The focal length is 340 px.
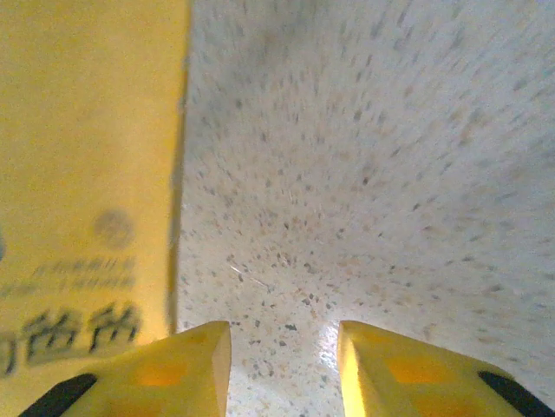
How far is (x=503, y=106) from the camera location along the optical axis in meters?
0.114

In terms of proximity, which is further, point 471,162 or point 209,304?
point 209,304

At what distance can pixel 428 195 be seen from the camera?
0.411ft

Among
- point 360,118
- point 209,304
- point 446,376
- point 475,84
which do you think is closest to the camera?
point 446,376

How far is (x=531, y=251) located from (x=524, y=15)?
7.8 centimetres

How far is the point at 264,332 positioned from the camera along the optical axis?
0.522 ft

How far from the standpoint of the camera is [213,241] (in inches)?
6.93

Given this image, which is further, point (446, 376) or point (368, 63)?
point (368, 63)

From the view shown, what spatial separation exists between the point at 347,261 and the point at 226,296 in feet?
0.217

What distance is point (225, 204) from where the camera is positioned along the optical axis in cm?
17.3

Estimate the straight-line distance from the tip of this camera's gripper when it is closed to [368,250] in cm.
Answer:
5.8

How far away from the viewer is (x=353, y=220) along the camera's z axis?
139 mm

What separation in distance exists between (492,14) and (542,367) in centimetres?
11.9

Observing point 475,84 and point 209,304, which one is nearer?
point 475,84

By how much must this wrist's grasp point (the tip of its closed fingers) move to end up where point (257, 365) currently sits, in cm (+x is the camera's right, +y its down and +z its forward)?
(-1.2, 3.8, 6.8)

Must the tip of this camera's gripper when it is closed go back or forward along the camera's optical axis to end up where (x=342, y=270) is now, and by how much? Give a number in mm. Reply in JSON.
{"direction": "forward", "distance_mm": 48}

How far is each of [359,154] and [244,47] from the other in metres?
0.083

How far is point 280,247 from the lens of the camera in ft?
0.512

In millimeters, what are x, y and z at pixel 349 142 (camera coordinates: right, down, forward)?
(29, -29, 141)

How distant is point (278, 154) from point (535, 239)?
0.337 ft

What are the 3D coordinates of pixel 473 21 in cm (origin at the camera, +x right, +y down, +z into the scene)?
(6.9, -6.8, 11.9)

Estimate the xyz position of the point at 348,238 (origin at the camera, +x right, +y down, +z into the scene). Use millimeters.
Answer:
(29, 11, 140)

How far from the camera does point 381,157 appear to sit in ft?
0.440

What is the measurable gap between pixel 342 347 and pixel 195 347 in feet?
0.122

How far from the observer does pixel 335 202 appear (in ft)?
0.471

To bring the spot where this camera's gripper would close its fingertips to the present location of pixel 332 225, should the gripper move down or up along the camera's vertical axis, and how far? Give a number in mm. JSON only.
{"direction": "up", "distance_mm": 29}

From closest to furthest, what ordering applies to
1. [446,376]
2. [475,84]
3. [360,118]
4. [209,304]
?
1. [446,376]
2. [475,84]
3. [360,118]
4. [209,304]
